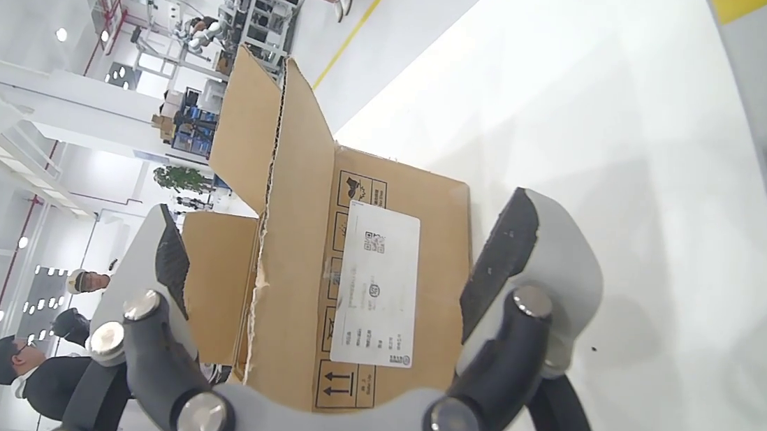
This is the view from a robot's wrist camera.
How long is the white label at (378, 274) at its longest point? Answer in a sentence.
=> The longest visible dimension of the white label at (378, 274) is 12.3 cm.
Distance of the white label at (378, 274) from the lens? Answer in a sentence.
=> The white label at (378, 274) has a depth from the camera of 27.5 cm.
